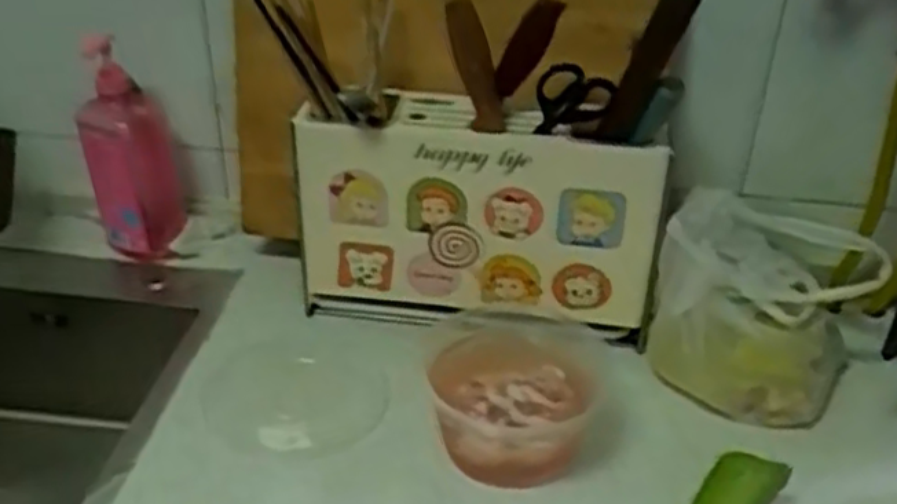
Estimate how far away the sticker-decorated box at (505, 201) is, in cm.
92.0
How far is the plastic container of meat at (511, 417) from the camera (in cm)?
82.4
